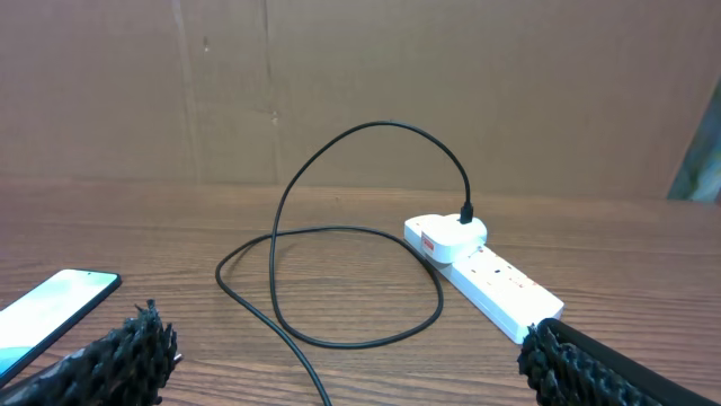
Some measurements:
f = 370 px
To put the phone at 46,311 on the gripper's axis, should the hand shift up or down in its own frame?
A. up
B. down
B
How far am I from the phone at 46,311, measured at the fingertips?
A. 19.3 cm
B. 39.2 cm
B
